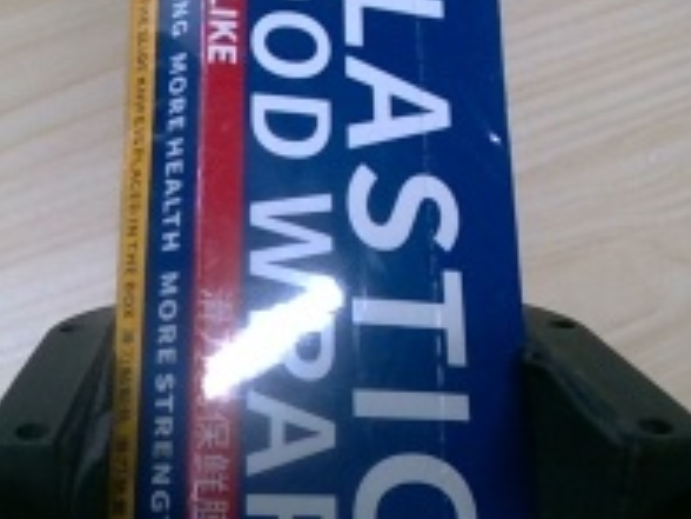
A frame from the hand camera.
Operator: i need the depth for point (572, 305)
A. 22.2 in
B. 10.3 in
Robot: B
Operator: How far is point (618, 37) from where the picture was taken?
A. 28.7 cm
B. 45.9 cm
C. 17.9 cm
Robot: A
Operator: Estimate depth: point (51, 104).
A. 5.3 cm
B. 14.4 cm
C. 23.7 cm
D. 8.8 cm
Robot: C
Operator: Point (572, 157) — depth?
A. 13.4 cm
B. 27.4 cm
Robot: B
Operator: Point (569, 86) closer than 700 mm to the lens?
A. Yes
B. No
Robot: A
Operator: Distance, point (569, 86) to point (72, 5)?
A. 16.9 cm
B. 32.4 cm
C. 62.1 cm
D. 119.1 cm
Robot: A
